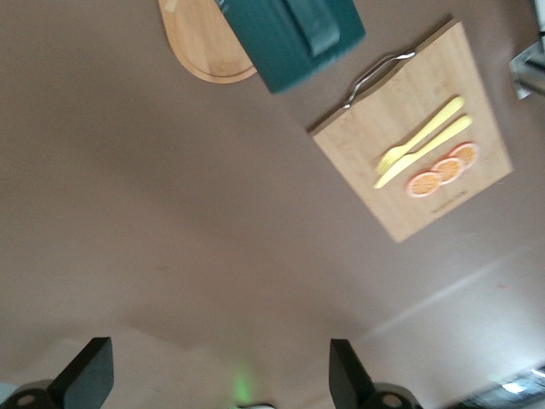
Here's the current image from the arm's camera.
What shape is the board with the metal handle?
It is rectangular.

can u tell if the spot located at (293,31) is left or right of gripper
Right

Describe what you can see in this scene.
A smooth brownish surface holds a wooden board with a metal handle, with yellow cutlery and orange citrus slices on it. Near the top there is a dark teal object beside a rounded wooden piece. Two black gripper fingers show at the bottom, with a small green glow between them.

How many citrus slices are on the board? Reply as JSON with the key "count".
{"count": 3}

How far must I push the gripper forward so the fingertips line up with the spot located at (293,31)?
Approximately 2.8 inches

